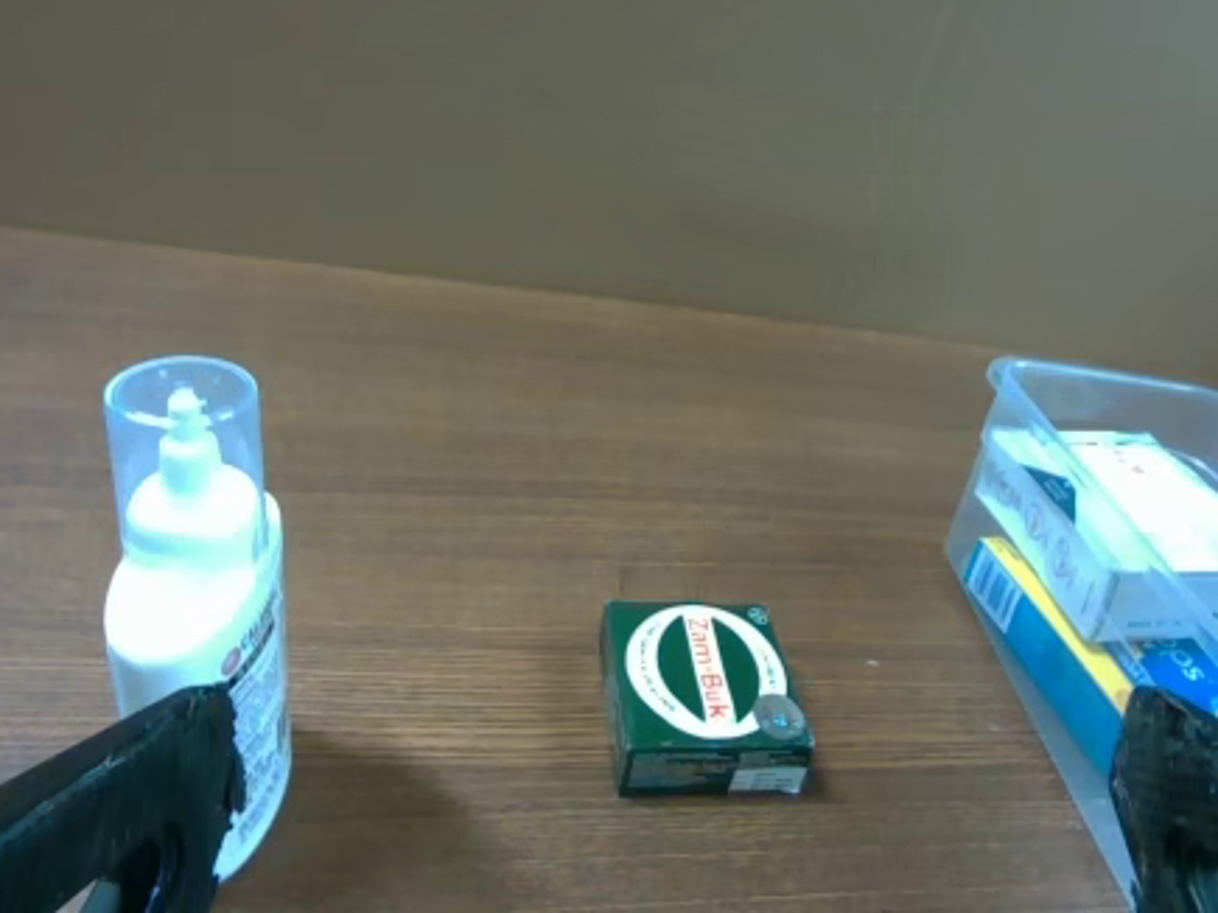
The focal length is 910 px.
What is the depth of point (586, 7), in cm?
53.0
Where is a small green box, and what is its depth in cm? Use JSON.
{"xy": [701, 704], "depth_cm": 29.4}
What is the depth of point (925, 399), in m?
0.587
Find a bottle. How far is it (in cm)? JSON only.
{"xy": [197, 606], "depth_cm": 19.5}
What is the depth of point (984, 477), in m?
0.408
